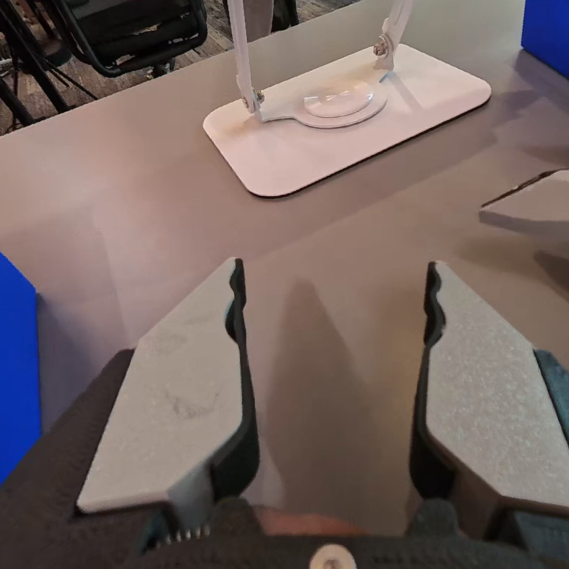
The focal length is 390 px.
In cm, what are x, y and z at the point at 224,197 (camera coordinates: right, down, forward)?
(-4.2, -6.6, 31.0)

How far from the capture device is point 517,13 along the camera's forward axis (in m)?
0.399

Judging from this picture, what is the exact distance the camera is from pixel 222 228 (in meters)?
0.288

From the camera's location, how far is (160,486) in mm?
65

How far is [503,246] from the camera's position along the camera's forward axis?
0.214m

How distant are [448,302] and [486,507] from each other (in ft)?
0.179

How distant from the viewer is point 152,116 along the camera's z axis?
42.9 cm

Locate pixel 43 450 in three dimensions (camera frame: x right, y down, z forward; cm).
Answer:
(-4.1, 2.9, 7.4)

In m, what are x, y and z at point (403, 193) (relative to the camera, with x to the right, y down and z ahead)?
(0.085, -0.064, 0.265)

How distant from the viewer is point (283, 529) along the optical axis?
0.156 m

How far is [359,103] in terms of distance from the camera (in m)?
0.334

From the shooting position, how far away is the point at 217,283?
0.118 metres

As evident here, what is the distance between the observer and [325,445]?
0.172 m
